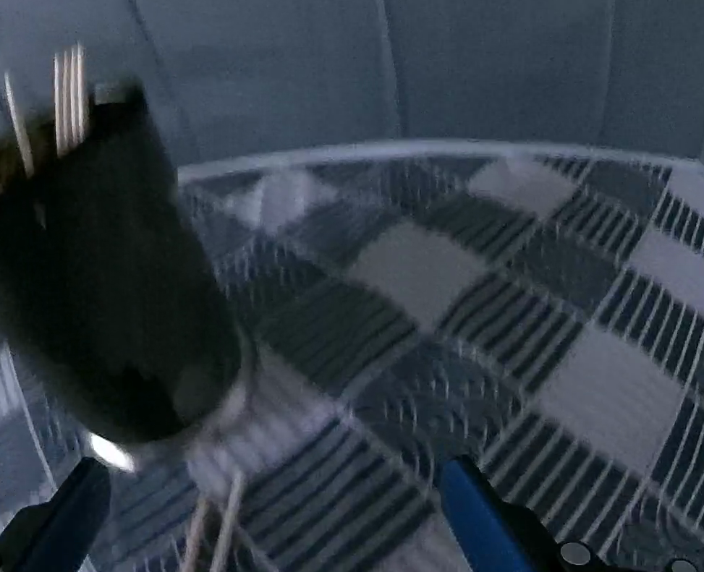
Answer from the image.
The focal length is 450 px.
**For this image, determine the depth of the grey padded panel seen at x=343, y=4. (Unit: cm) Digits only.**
31.2

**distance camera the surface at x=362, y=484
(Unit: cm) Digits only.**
19.0

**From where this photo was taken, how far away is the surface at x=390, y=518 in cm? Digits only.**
17.7

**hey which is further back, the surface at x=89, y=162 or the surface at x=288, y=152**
surface at x=288, y=152

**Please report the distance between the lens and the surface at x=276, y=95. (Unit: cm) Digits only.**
37.4

